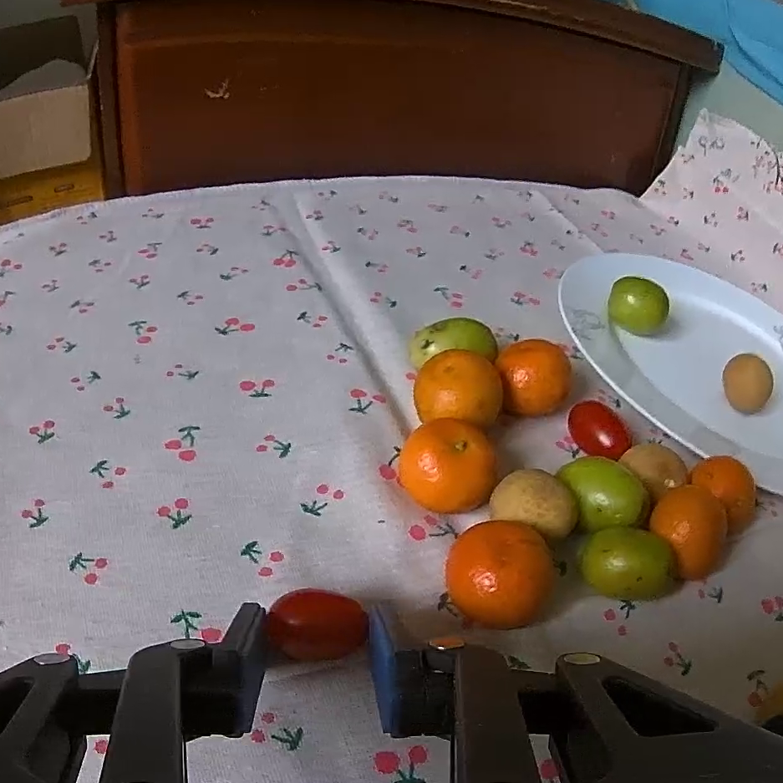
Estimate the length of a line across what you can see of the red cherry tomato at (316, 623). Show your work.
Physical size ≈ 1.9 cm
Edge pixels: (316, 589), (316, 661)
Apparent size = 661 - 589 = 72 px
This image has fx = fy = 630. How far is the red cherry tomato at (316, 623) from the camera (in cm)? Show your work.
Distance = focal length × physical size / apparent size = 630 × 1.9 / 72 = 16.6 cm
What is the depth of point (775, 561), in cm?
19.6
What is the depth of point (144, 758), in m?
0.068
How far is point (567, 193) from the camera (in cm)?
42.7
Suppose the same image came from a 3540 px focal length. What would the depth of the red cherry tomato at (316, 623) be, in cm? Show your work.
Distance = focal length × physical size / apparent size = 3540 × 1.9 / 72 = 93.4 cm
